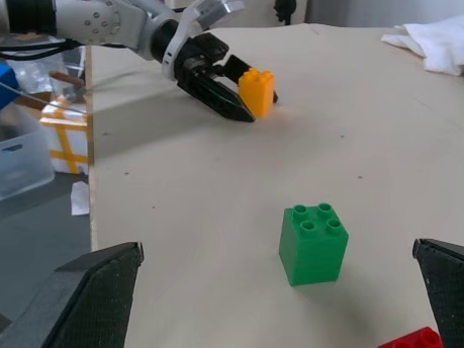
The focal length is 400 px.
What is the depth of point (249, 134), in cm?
40.0
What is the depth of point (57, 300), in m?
0.068
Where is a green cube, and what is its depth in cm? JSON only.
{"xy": [313, 233], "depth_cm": 22.9}
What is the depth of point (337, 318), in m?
0.229
